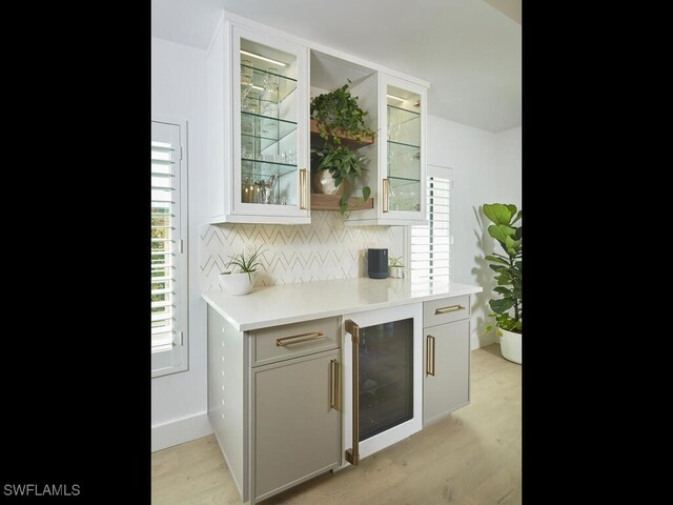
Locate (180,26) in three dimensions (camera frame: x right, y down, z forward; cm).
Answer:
(-80, -116, 176)

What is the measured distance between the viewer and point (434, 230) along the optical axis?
10.7ft

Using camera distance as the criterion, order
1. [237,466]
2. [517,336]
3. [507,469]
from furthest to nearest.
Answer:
1. [517,336]
2. [507,469]
3. [237,466]

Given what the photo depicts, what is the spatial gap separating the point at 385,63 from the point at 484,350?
9.38 ft

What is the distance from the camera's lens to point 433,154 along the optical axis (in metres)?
3.22

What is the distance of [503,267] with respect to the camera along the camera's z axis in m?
3.31

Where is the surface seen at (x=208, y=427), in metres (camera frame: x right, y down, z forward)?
(-0.76, 1.04, 2.03)

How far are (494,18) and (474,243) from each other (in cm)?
222

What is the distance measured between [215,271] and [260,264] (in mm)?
273

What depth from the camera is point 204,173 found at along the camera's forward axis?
79.0 inches

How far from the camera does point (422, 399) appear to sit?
1975 millimetres

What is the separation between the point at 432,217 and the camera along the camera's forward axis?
3.25 m

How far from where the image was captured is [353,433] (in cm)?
164

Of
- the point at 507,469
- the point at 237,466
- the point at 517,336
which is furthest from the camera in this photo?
the point at 517,336

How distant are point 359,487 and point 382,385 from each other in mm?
487

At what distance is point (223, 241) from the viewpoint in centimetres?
205

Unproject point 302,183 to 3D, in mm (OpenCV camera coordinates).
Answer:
(-188, -379, 1888)

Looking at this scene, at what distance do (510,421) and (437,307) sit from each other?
0.95 m

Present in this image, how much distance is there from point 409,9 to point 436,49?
44 centimetres

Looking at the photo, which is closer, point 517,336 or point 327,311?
point 327,311

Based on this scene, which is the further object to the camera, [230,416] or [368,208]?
[368,208]

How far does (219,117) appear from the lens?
5.85 feet

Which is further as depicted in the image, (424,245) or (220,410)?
(424,245)
